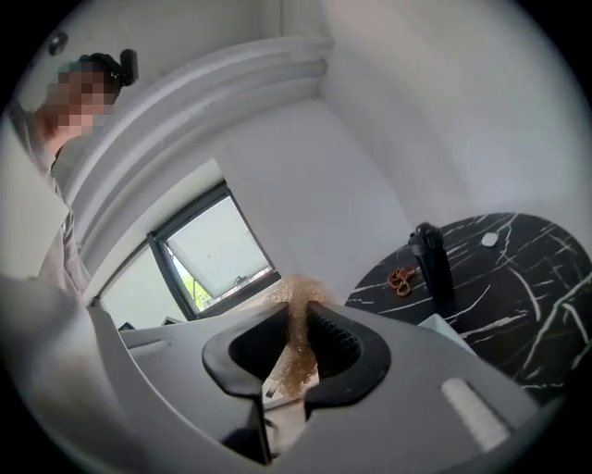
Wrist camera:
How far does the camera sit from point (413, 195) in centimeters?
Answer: Point (413, 195) sits about 82.4 cm away.
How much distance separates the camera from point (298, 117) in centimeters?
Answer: Approximately 93.9 cm.
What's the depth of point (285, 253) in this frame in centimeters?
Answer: Approximately 82.2 cm.
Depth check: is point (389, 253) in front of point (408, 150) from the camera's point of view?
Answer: no
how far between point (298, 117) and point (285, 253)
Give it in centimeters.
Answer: My estimate is 106.7 cm.
